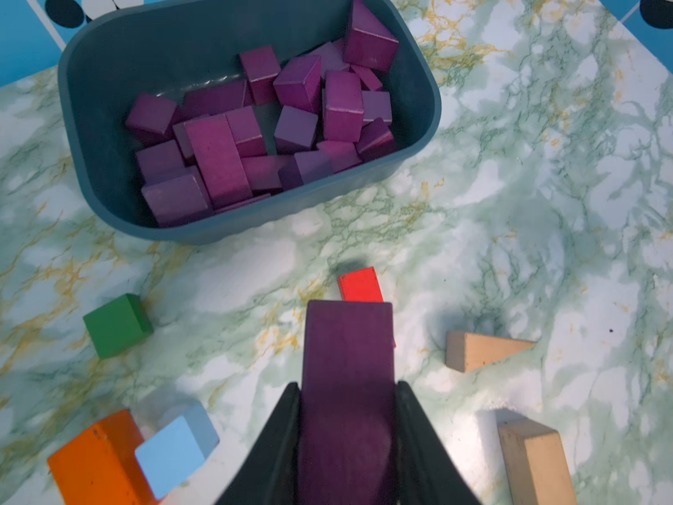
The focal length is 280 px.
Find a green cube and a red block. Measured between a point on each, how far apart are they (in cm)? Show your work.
Green cube: at (117, 325), depth ~ 19.1 cm
Red block: at (359, 284), depth ~ 22.1 cm
Offset across the image ~ 16.8 cm
Depth offset = 22.1 - 19.1 = 3.0 cm
Straight-line distance = sqrt(offset across the image**2 + depth offset**2) = sqrt(16.8**2 + 3.0**2) = 17.1 cm
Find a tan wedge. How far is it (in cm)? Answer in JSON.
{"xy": [480, 349], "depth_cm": 20.6}
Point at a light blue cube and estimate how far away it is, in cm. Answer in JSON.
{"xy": [176, 450], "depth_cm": 16.5}
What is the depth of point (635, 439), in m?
0.23
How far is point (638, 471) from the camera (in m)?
0.23
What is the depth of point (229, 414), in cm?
20.0
